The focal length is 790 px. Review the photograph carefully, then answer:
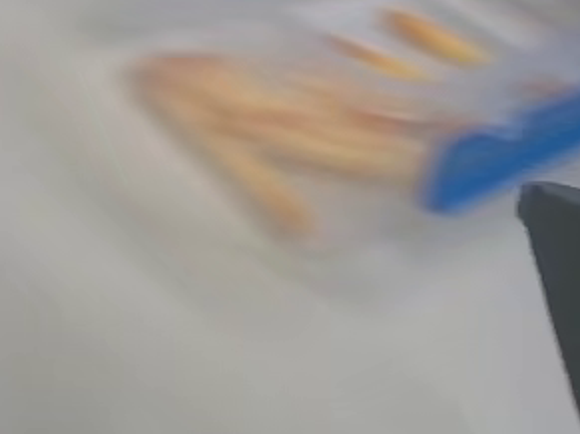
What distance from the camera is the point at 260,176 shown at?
0.21m

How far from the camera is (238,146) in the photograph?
0.21 metres

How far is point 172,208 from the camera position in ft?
0.64

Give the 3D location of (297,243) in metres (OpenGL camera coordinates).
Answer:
(0.002, -0.006, -0.195)

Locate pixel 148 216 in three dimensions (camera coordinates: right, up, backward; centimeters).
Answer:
(-3.5, 0.0, -19.0)

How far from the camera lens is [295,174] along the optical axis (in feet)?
0.69

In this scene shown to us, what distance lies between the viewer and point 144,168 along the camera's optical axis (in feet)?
0.66

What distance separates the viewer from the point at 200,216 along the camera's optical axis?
0.20 meters

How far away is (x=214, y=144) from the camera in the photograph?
214mm

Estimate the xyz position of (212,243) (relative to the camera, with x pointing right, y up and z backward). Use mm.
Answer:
(-19, -6, -188)

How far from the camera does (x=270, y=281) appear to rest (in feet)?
0.60

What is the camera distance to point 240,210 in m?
0.20

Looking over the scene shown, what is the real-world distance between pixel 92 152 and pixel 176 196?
0.084 ft
